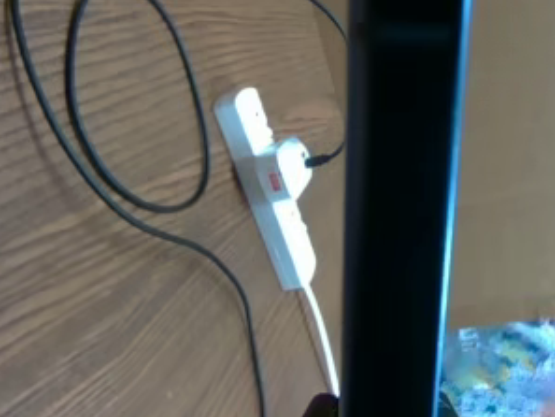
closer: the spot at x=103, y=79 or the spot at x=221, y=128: the spot at x=103, y=79
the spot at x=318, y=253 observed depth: 74.8 cm
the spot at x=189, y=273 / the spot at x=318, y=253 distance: 29.1 cm
